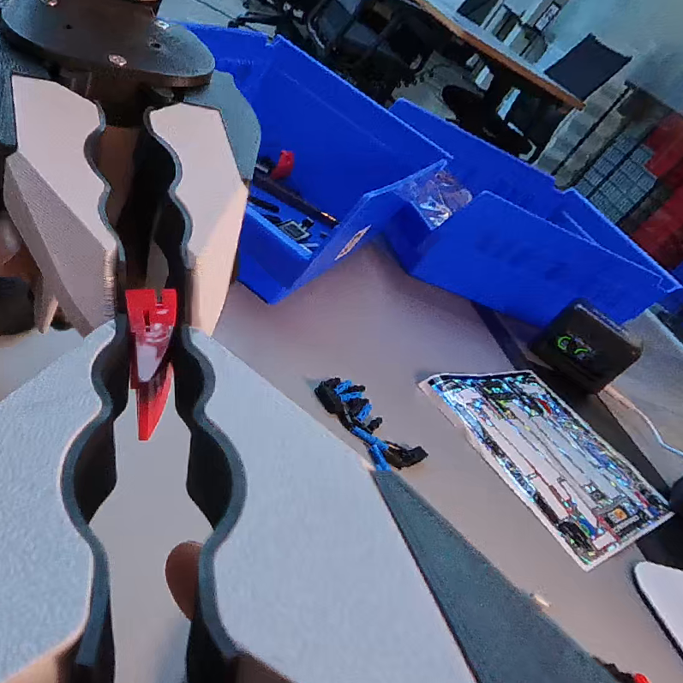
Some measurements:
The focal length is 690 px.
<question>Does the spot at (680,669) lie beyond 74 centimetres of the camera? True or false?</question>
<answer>false</answer>
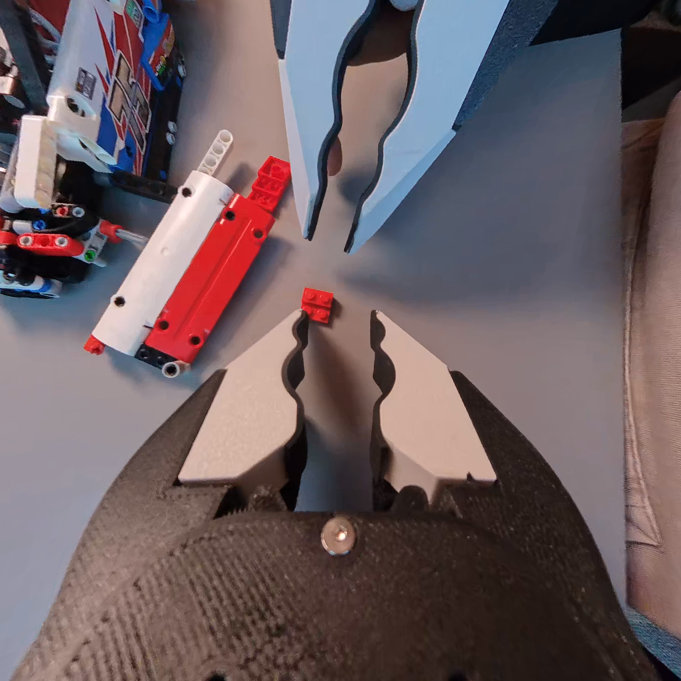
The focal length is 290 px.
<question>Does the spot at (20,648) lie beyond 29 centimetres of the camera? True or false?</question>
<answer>false</answer>
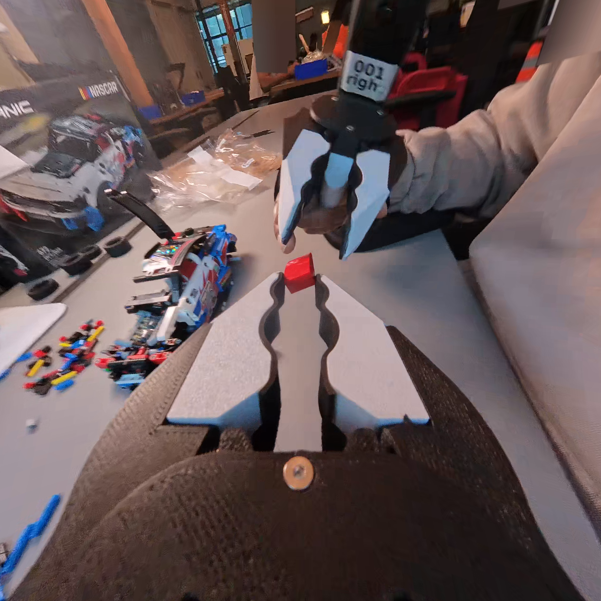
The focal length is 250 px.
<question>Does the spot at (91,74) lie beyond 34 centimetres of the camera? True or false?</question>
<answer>true</answer>
